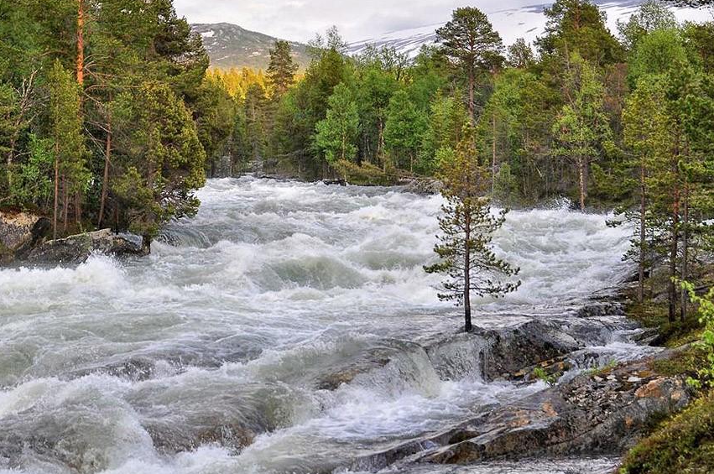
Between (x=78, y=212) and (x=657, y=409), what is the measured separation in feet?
103

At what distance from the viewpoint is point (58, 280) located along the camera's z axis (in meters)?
25.8

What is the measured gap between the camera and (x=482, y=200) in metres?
20.2

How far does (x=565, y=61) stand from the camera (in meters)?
67.3

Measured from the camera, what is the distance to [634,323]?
73.7 ft

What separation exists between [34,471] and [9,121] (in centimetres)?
2823

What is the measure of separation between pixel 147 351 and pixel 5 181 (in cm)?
2317

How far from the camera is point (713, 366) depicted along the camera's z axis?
27.7 feet

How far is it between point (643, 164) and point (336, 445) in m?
15.7

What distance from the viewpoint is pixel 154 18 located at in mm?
47599

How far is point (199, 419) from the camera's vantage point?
1363 cm

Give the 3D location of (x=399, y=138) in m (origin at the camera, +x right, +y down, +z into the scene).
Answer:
(4.47, -10.50, 79.25)

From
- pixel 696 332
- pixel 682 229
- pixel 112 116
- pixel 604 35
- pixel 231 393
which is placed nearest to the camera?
pixel 231 393

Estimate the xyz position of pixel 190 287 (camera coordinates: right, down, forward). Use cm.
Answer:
(-613, 185, 2656)

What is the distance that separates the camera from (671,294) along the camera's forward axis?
21755 millimetres

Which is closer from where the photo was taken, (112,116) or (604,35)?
(112,116)

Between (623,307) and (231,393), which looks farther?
(623,307)

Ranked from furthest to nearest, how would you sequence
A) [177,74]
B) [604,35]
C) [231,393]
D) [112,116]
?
1. [604,35]
2. [177,74]
3. [112,116]
4. [231,393]

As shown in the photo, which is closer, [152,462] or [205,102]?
[152,462]

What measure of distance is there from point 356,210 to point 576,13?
39.6 metres

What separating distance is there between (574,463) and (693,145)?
44.0ft

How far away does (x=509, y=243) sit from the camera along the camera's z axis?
37.5 m

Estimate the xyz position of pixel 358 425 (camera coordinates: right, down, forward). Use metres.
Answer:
(0.03, 3.75, 14.56)
